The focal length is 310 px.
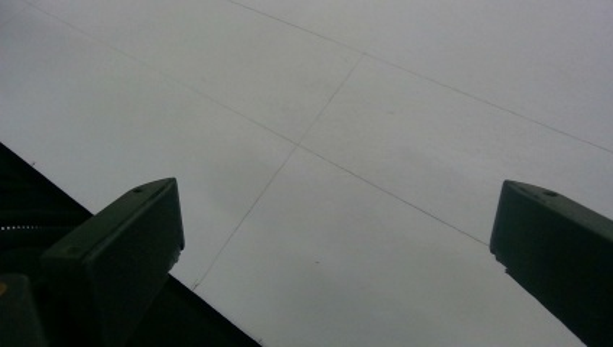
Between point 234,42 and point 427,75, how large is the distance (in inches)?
5.99

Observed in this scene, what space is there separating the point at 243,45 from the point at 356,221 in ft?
0.551

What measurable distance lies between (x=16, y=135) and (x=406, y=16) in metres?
0.314

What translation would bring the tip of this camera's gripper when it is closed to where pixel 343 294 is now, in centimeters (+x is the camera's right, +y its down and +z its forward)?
(1.2, 5.7, 5.8)

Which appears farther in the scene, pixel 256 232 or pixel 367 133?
pixel 367 133

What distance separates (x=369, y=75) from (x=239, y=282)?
16.6 centimetres

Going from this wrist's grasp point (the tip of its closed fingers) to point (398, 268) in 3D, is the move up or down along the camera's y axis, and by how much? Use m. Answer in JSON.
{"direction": "down", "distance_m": 0.044}

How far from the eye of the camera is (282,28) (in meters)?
0.256

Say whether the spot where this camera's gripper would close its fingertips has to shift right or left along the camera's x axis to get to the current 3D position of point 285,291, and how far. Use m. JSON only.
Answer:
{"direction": "left", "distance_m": 0.020}

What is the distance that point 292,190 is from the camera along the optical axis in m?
0.198

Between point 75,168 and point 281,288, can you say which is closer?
point 281,288

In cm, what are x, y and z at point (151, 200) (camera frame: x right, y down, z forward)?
(-3.9, 0.7, 8.0)

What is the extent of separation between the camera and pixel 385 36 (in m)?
0.244

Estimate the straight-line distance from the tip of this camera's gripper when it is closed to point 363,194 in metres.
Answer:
0.085

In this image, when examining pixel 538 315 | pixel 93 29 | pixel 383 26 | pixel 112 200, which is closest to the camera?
pixel 538 315

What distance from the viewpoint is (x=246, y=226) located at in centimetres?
19.1

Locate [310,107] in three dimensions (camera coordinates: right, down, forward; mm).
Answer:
(4, -47, 222)

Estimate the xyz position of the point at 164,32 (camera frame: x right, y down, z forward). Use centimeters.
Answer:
(-12.0, -12.1, 26.6)

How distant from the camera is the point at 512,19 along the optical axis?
0.790 feet

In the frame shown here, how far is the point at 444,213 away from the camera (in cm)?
18.4

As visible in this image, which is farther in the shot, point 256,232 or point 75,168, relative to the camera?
point 75,168

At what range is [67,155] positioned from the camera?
223 mm

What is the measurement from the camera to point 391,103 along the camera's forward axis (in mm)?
218

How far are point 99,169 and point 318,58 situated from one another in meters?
0.177

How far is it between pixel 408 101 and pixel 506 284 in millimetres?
126

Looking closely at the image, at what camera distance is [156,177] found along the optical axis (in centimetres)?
21.0

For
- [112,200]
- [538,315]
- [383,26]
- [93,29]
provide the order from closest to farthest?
[538,315] → [112,200] → [383,26] → [93,29]
